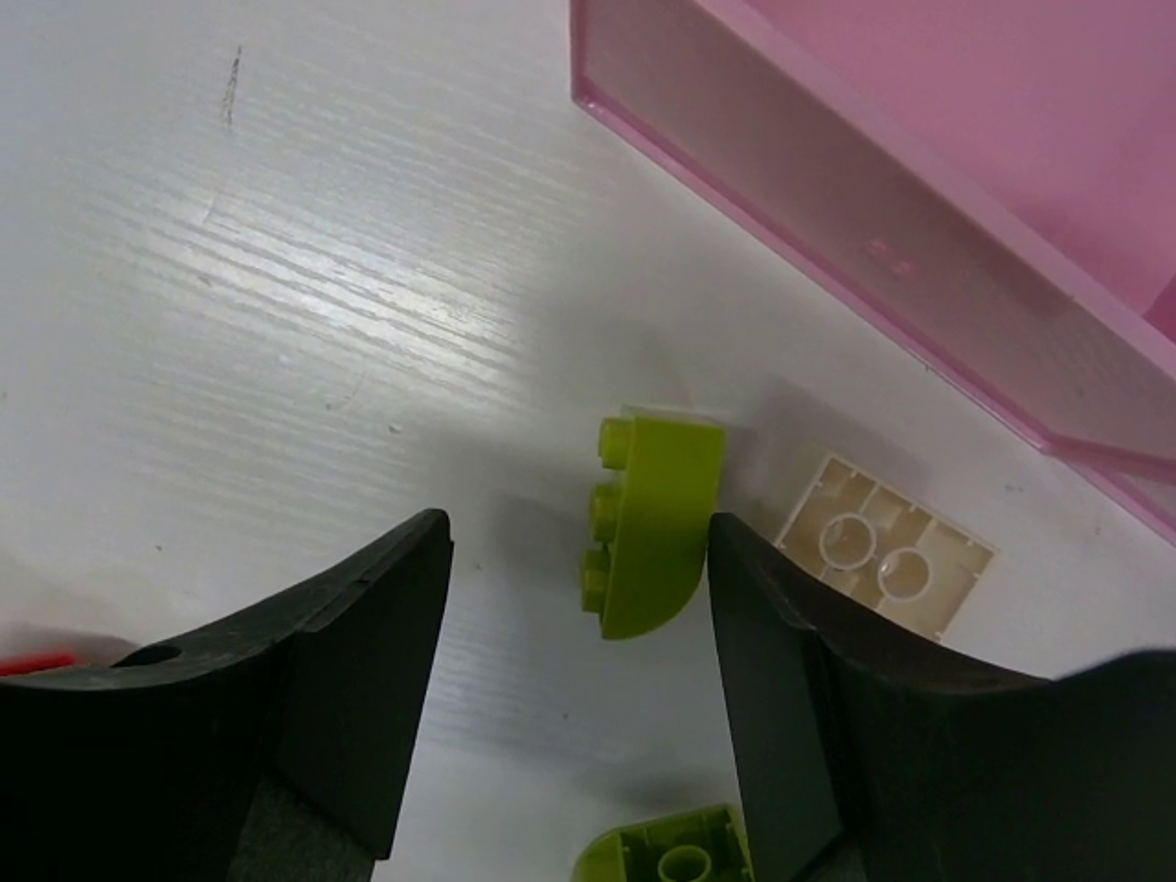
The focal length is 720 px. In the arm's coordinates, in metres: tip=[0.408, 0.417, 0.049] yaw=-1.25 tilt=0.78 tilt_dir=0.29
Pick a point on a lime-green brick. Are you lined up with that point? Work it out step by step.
Lime-green brick: pixel (651, 515)
Where the gripper would land if it went straight down: (577, 503)
Offset right in the picture ≈ 0.016 m
Offset up in the picture ≈ 0.003 m
Picture right, in the arm's axes = (cos(yaw), sin(yaw)) = (cos(-1.25), sin(-1.25)) = (0.315, -0.949)
Picture up, in the arm's axes = (-sin(yaw), cos(yaw)) = (0.949, 0.315)
Move = offset right * picture right + offset up * picture up = 0.016 * (0.315, -0.949) + 0.003 * (0.949, 0.315) = (0.008, -0.014) m
Target = tip + move = (0.408, 0.417) + (0.008, -0.014) = (0.416, 0.403) m
Distance to move = sqrt(0.008^2 + (-0.014)^2) = 0.016 m
Lined up (within 0.02 m)? 0.016 < 0.02, so yes
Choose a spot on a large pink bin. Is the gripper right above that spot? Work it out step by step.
Large pink bin: pixel (1048, 157)
Where the gripper would land if it went straight down: (577, 503)
Offset right in the picture ≈ 0.113 m
Offset up in the picture ≈ 0.085 m
Picture right, in the arm's axes = (cos(yaw), sin(yaw)) = (cos(-1.25), sin(-1.25)) = (0.315, -0.949)
Picture up, in the arm's axes = (-sin(yaw), cos(yaw)) = (0.949, 0.315)
Move = offset right * picture right + offset up * picture up = 0.113 * (0.315, -0.949) + 0.085 * (0.949, 0.315) = (0.116, -0.080) m
Target = tip + move = (0.408, 0.417) + (0.116, -0.080) = (0.524, 0.337) m
Distance to move = sqrt(0.116^2 + (-0.080)^2) = 0.141 m
Lined up (within 0.02 m)? 0.141 >= 0.02, so no
